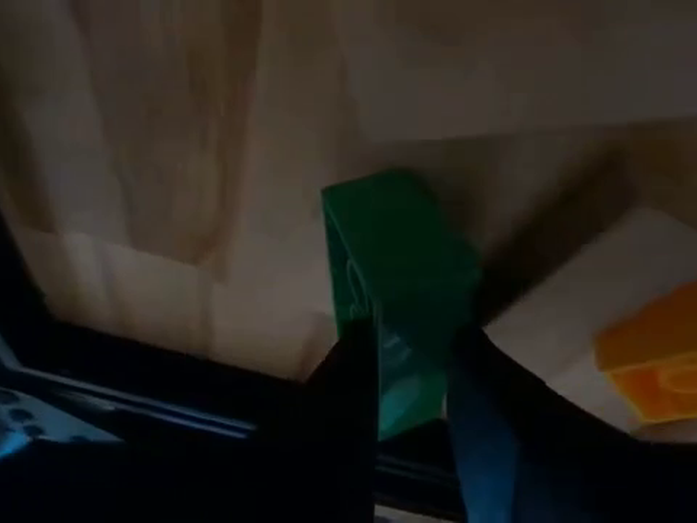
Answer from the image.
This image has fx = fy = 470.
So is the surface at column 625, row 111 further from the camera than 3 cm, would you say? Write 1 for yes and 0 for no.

1

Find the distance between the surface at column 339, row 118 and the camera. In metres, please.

Roughly 0.092 m

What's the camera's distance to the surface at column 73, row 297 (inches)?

Roughly 6.6 in

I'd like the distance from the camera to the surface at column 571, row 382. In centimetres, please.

Roughly 15.0 cm

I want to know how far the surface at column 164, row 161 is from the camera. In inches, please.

Roughly 4.3 in

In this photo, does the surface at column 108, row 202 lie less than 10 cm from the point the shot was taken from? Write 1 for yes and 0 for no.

0

